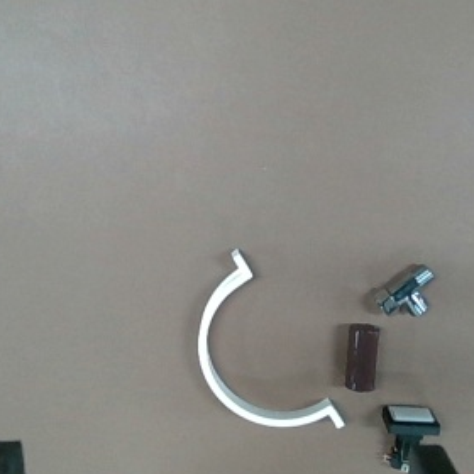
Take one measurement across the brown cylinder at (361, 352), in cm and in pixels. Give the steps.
Real size ≈ 6.4 cm
Opposite edges: (358, 390), (364, 324)
Size in pixels = √((364 − 358)² + (390 − 324)²) = 66 px
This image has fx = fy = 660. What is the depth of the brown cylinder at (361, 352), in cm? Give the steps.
Distance from the camera = focal length × real size ÷ size in pixels = 660 × 6.4 ÷ 66 = 64.0 cm
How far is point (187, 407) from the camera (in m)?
0.65
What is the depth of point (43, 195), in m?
0.62
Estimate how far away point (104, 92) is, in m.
0.61
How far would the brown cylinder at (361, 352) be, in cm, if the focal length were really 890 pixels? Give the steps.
Distance from the camera = focal length × real size ÷ size in pixels = 890 × 6.4 ÷ 66 = 86.3 cm
